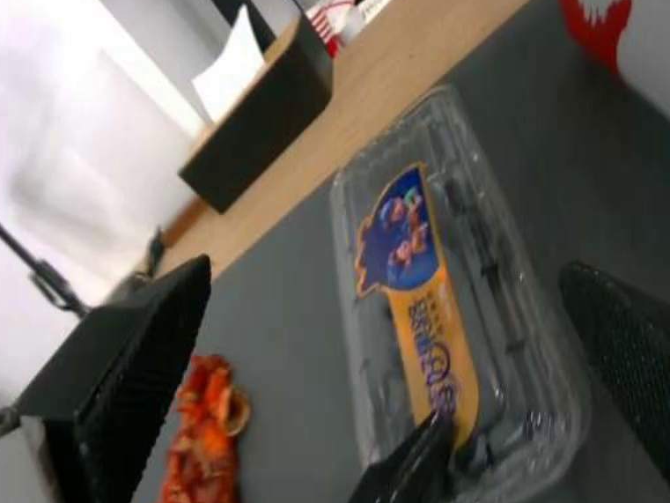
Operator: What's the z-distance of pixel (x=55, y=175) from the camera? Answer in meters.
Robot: 0.752 m
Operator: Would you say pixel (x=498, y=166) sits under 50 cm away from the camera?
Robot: Yes
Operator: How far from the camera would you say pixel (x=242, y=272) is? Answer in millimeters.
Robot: 505 mm
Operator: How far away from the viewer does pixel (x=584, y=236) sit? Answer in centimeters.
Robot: 22.5 cm
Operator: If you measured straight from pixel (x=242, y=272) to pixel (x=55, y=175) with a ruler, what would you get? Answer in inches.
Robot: 18.3 in
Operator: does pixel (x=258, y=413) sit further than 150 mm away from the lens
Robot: Yes
